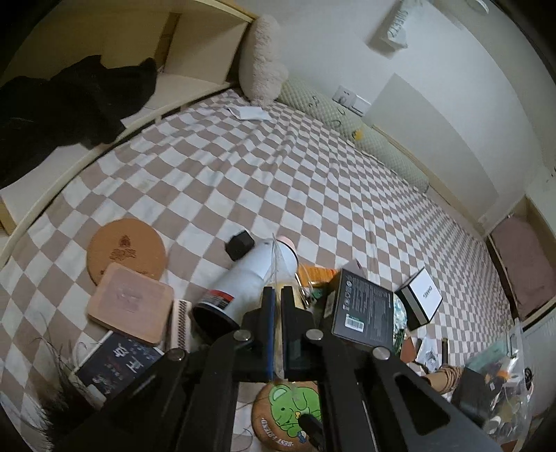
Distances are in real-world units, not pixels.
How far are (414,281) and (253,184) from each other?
1.194 feet

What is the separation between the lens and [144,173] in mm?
266

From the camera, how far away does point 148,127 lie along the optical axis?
31.6 cm

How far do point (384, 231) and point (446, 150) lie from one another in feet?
2.804

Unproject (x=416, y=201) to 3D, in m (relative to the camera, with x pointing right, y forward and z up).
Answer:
(0.627, 0.789, 0.162)

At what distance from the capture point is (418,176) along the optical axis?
0.862 meters

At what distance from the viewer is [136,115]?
0.961ft

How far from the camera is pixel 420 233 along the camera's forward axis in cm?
60.7

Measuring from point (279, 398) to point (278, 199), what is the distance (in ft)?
1.026

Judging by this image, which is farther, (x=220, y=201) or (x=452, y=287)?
(x=452, y=287)

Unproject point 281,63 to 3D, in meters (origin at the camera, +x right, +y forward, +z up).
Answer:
(0.020, 0.553, 0.602)

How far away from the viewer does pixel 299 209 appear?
0.391 meters

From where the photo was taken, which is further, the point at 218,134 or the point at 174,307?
the point at 218,134

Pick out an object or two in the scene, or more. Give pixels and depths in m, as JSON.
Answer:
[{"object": "dark book", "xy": [118, 365], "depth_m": 0.122}, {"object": "round cork coaster", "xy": [127, 249], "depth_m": 0.194}, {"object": "white bottle", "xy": [250, 275], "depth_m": 0.207}]

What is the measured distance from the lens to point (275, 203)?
370mm

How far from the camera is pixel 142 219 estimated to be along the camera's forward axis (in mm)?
231

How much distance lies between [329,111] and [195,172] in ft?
2.303

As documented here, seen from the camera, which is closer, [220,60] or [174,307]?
[174,307]
